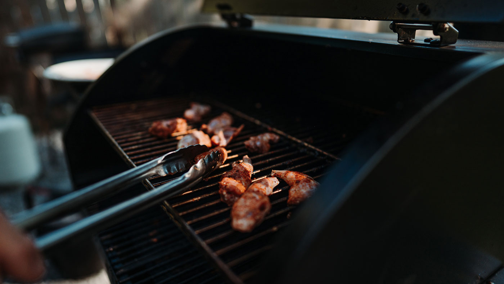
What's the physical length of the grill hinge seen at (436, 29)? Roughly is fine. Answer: Judging from the image, the grill hinge seen at (436, 29) is about 10 centimeters long.
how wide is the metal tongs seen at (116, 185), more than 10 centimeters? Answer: No.
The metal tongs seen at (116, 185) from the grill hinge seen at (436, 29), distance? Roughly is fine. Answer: The metal tongs seen at (116, 185) and the grill hinge seen at (436, 29) sit about 49 centimeters from each other.
